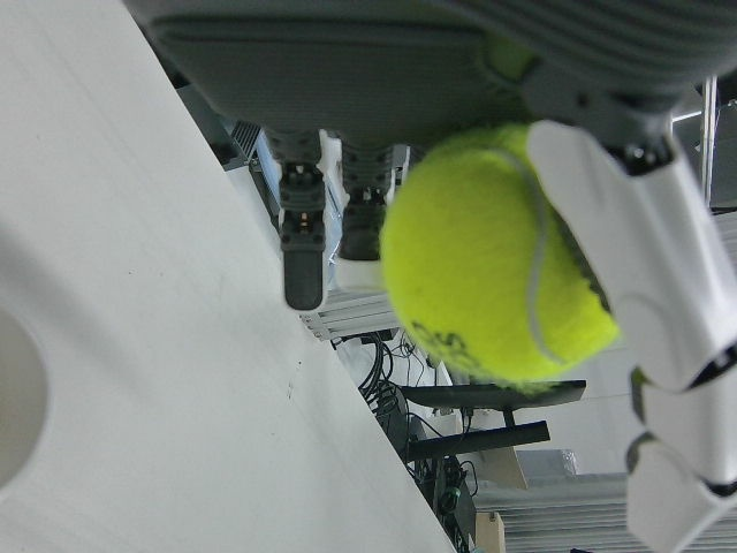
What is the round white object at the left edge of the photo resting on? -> The round white object is on the white table.
Give the depth of the ball at <496, 252> relative to the camera. Use millimeters. Just the number. -> 99
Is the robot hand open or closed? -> Partly closed, around a ball
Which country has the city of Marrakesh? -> Morocco
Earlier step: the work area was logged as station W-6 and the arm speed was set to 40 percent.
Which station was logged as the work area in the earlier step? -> The work area was logged as station W-6.
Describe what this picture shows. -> A black and white robot hand holds a yellow-green tennis ball over a white table, with cables, monitors and other equipment in the tilted background.
